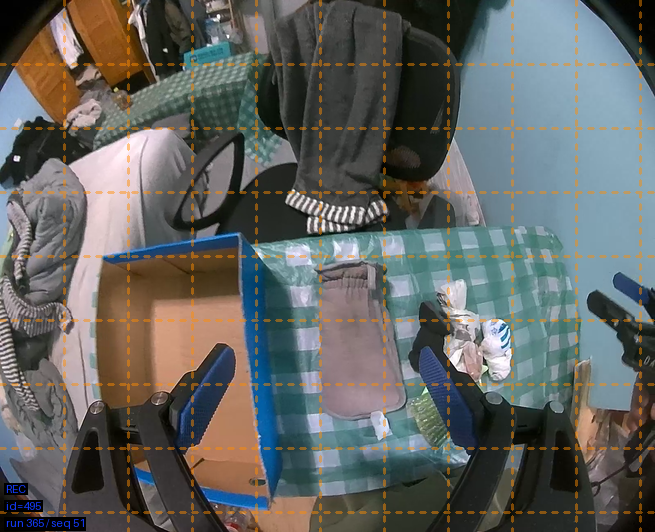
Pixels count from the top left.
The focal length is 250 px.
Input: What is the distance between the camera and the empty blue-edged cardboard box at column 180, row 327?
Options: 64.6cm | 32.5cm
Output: 32.5cm
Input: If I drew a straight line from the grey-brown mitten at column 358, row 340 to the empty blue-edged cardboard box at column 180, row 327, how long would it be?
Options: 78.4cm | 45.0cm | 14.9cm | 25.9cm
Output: 25.9cm
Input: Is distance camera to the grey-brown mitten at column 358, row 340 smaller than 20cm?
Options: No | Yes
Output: No
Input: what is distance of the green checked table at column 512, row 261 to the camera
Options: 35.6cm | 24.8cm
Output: 35.6cm
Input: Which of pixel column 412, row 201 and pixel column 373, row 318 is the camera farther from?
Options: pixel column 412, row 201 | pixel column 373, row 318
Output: pixel column 412, row 201
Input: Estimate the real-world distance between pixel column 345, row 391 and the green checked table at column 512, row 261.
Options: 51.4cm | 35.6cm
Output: 35.6cm
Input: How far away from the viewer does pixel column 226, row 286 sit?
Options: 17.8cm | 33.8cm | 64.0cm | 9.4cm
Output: 33.8cm
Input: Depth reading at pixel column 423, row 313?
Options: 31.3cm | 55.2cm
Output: 31.3cm
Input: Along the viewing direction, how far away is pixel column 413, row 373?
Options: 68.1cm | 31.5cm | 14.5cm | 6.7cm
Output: 31.5cm
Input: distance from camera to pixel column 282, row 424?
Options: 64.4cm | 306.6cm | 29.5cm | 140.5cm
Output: 29.5cm
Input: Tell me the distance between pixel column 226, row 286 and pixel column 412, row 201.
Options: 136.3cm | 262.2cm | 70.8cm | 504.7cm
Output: 70.8cm
